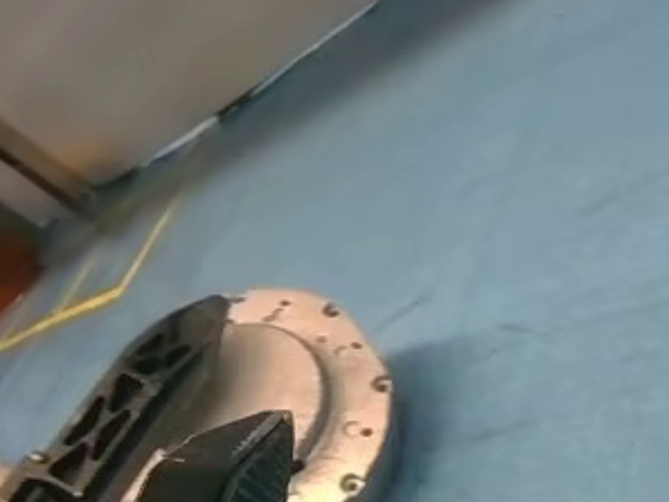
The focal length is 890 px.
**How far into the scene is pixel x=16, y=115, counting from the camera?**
0.939 m

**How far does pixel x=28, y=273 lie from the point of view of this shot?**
1.020 m

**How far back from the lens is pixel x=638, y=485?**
0.205 m

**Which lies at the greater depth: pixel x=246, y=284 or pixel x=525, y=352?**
Pixel x=246, y=284

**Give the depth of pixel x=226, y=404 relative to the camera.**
0.279 m

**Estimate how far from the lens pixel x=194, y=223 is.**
0.651 m

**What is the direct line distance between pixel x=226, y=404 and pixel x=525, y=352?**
0.095 m

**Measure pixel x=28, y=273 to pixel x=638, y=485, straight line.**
0.913 m

